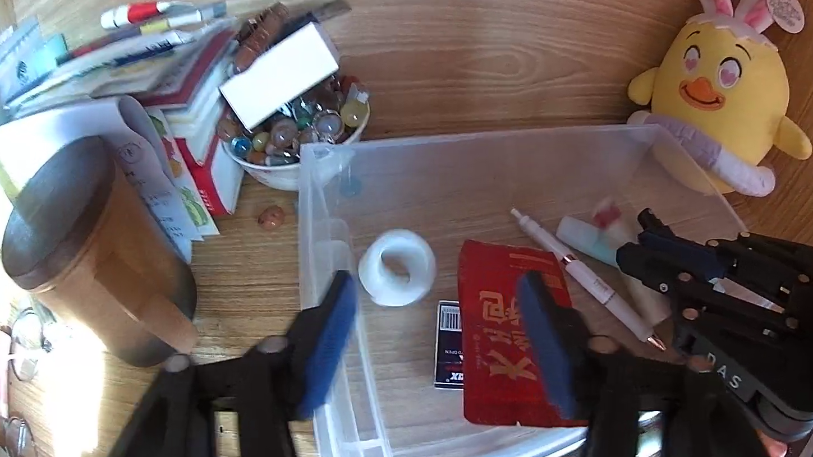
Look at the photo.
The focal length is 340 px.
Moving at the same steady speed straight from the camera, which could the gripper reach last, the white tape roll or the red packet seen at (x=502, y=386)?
the white tape roll
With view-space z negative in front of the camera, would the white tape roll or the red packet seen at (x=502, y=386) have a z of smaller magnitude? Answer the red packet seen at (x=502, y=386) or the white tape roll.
the red packet
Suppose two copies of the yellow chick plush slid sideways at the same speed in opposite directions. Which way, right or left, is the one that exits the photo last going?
left
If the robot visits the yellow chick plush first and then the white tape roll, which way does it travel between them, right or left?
left
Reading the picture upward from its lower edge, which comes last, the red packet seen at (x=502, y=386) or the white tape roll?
the white tape roll
